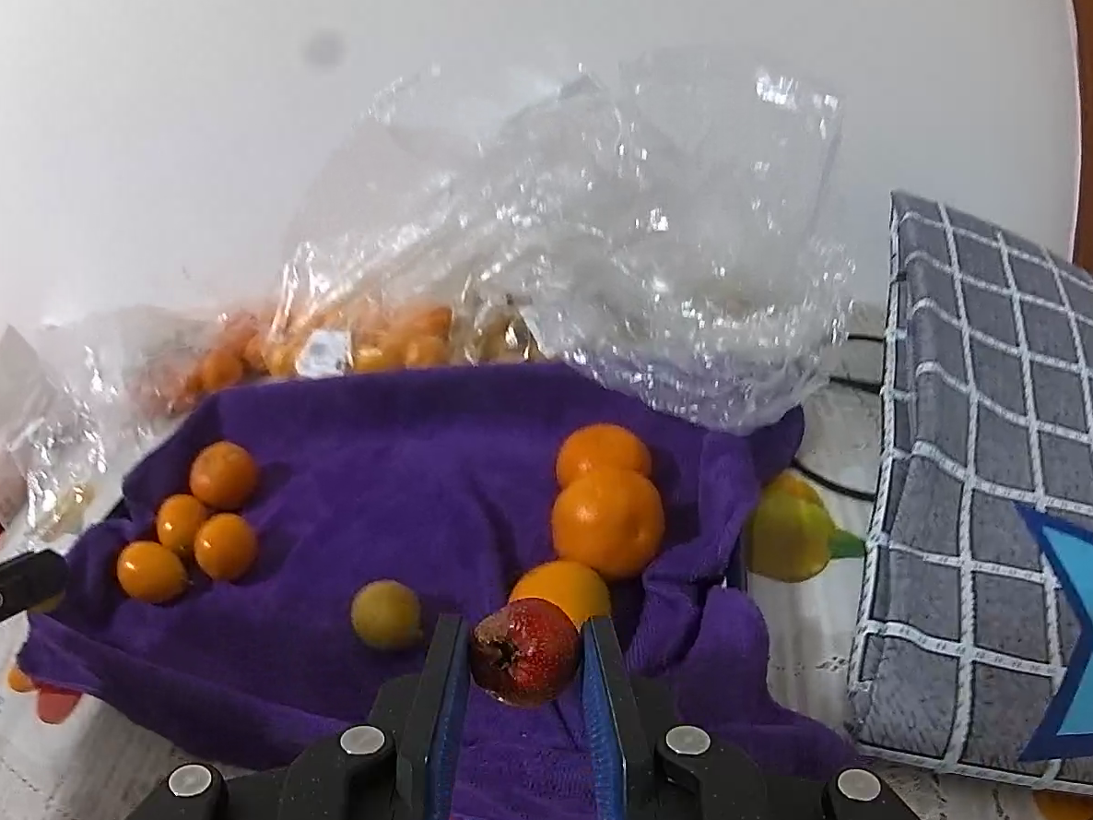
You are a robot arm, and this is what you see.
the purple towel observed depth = 28.5 cm
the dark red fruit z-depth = 10.8 cm
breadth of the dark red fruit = 2.2 cm
